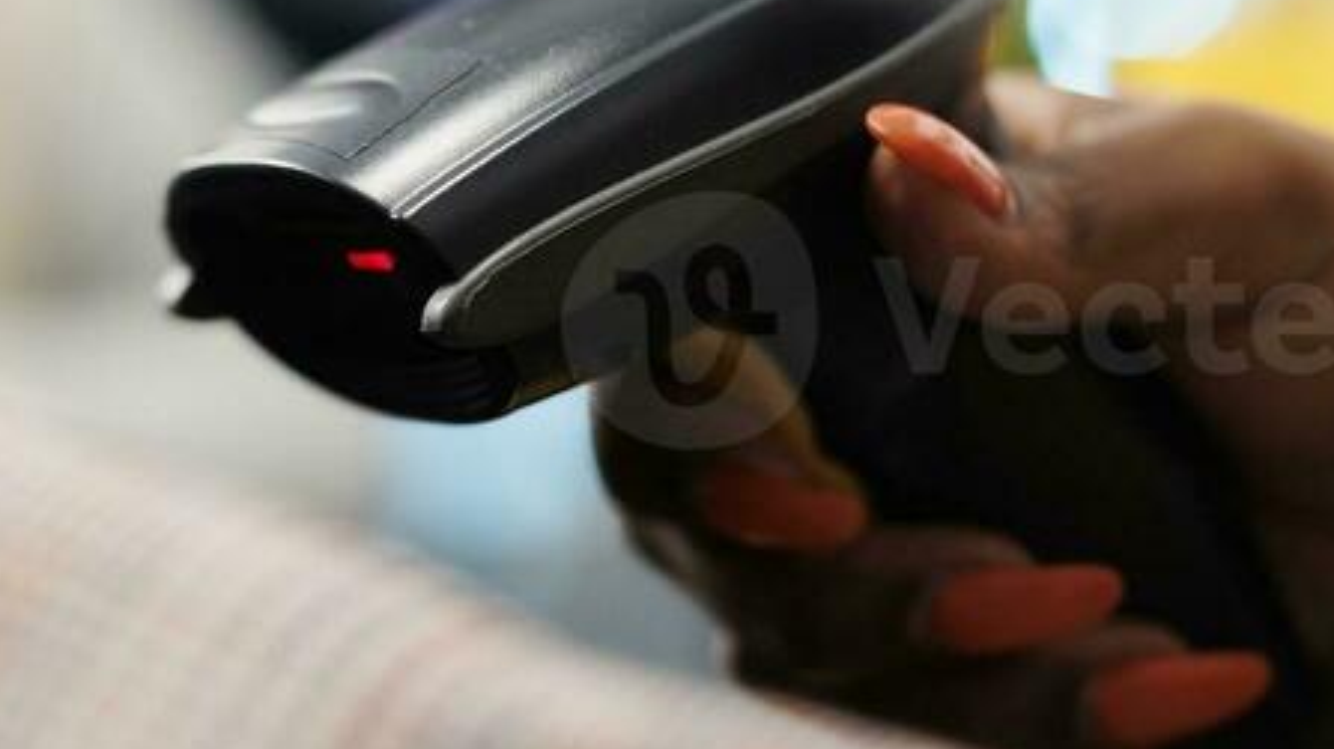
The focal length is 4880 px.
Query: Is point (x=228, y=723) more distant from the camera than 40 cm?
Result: Yes
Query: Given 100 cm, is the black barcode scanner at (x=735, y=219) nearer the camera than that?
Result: Yes
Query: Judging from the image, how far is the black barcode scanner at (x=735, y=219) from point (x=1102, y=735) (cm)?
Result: 9.6 cm
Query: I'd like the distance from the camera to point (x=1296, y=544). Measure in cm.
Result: 58.5 cm
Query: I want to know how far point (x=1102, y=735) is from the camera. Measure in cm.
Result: 59.9 cm
